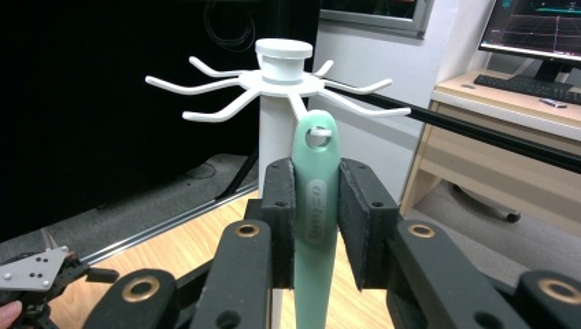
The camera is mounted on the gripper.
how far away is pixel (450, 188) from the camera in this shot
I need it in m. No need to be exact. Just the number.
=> 1.9
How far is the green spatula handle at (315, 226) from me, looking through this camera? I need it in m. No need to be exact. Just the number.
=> 0.1
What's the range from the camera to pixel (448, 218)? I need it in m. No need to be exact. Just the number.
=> 1.7
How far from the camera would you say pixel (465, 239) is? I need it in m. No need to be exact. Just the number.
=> 1.5
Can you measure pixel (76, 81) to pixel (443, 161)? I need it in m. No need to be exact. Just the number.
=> 1.6
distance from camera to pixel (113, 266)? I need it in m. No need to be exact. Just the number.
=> 0.5
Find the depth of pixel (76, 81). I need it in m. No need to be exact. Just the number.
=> 1.1
